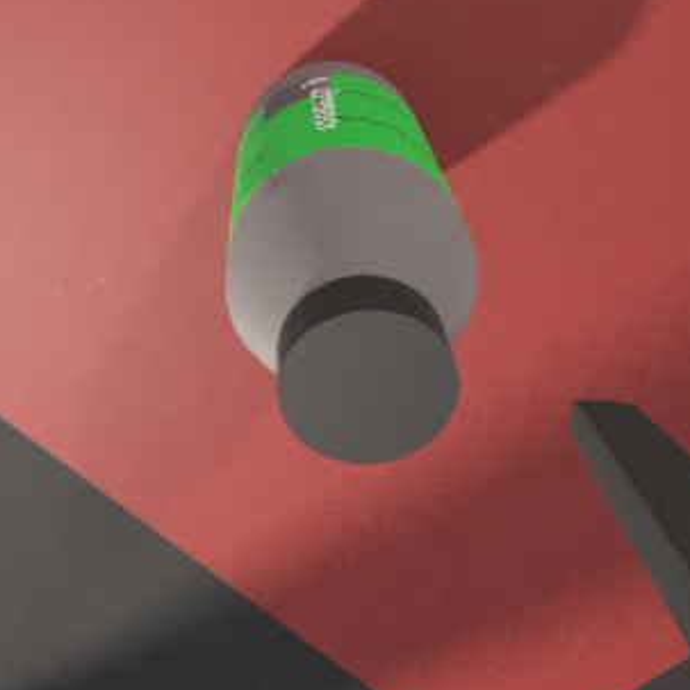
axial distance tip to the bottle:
70 millimetres
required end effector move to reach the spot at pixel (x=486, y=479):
right: 86 millimetres, then down: 143 millimetres, then forward: 178 millimetres
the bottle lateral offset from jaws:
right: 22 millimetres
